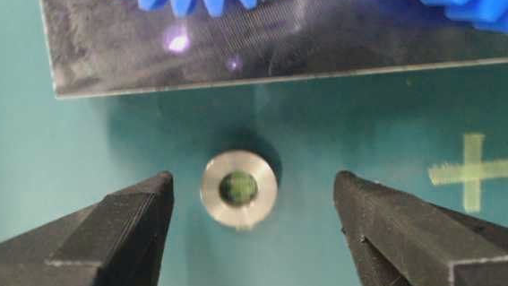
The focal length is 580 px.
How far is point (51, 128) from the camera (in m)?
0.181
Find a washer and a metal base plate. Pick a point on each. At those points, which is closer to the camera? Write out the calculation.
Washer: at (239, 188), depth ≈ 18.3 cm
Metal base plate: at (293, 38), depth ≈ 14.8 cm
Compare the depths: 14.8 < 18.3
Answer: metal base plate
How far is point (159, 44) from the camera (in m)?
0.151
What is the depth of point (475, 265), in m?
0.088
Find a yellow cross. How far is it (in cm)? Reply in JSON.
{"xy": [471, 171], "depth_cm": 18.0}
